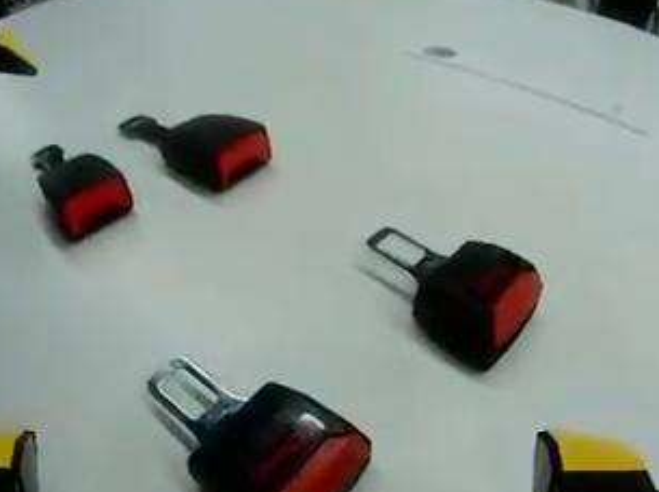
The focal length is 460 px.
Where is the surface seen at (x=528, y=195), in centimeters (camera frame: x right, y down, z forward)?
(13.8, -3.4, 29.2)

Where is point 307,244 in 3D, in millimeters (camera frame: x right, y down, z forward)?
(-12, -1, 257)

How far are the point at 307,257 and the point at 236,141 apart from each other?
0.323 feet

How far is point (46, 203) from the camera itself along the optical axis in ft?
0.96

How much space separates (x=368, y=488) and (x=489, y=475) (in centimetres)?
4.8

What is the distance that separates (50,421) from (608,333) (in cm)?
27.2

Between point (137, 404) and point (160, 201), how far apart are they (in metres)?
0.15

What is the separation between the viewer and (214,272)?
23.9 cm

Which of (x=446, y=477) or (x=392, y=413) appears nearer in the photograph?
(x=446, y=477)

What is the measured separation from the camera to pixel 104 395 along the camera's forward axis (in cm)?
17.8

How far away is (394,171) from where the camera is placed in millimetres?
314

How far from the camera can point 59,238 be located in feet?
0.86

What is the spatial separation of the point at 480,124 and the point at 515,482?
0.990 feet

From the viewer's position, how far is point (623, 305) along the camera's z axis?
0.705 feet

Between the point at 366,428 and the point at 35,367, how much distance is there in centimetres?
16.0

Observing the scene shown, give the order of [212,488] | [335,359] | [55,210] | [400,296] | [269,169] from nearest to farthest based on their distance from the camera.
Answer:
[212,488] → [335,359] → [400,296] → [55,210] → [269,169]

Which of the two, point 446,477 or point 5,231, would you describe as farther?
point 5,231

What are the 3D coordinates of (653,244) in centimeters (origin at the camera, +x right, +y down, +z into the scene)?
(22.1, 0.1, 25.1)

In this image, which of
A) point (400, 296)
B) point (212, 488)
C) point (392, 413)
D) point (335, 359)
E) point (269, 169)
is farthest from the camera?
point (269, 169)

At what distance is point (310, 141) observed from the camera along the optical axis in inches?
13.72

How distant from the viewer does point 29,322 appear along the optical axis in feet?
0.68

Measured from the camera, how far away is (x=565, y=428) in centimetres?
16.5

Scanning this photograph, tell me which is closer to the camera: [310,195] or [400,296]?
[400,296]
